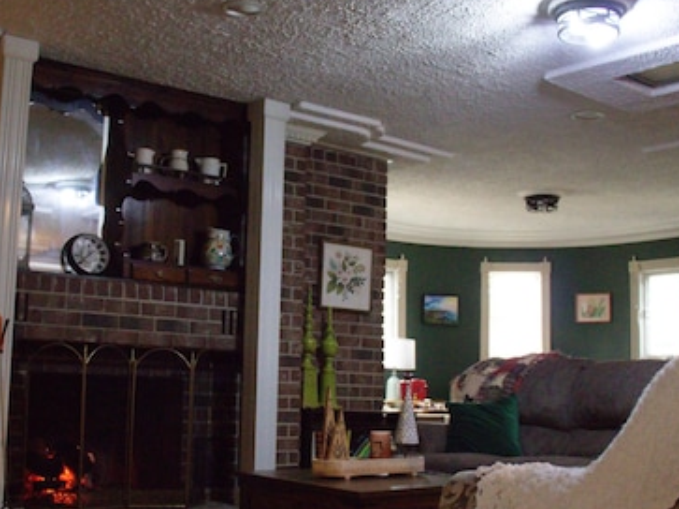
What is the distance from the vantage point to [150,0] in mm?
4314

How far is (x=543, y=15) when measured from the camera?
4.46 metres

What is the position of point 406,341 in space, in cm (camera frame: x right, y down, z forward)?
(65, 85, 919)

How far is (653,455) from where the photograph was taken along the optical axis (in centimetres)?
204

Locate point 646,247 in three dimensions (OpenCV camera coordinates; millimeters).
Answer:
(3121, -57, 9870)

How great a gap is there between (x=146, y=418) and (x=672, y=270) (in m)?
6.19

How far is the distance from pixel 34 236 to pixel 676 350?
681 cm

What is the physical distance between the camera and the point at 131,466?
17.2ft

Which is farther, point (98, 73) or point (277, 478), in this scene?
point (98, 73)

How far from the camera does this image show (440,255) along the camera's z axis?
33.5 feet

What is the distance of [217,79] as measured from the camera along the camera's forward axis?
5377mm

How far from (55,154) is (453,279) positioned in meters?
5.76

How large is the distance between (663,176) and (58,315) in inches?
194

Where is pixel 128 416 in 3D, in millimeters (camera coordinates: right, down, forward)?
(-1166, 891, 5109)

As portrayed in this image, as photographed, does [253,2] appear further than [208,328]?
No

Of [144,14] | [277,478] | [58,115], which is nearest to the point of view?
[277,478]

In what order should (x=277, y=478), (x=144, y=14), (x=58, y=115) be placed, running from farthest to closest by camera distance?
(x=58, y=115) → (x=144, y=14) → (x=277, y=478)

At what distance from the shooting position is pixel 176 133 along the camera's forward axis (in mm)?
5771

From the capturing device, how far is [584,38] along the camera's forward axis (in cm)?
448

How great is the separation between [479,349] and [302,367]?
14.8 feet

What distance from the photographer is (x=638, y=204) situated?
28.6ft

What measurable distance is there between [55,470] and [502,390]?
2.60 meters

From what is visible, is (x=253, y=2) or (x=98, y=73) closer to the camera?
(x=253, y=2)
